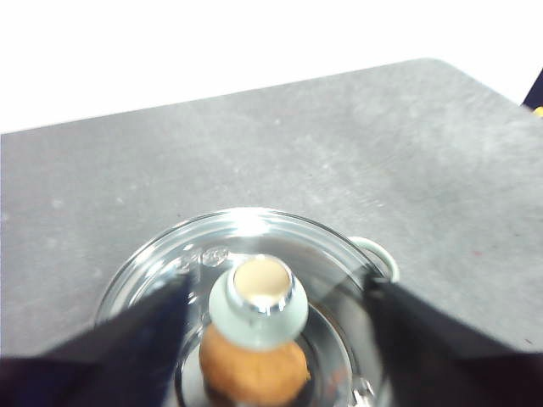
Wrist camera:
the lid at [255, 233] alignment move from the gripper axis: 1 inch to the left; 3 inches down
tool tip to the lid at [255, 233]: 9 inches
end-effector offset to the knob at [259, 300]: 0 inches to the left; 3 inches down; 4 inches forward
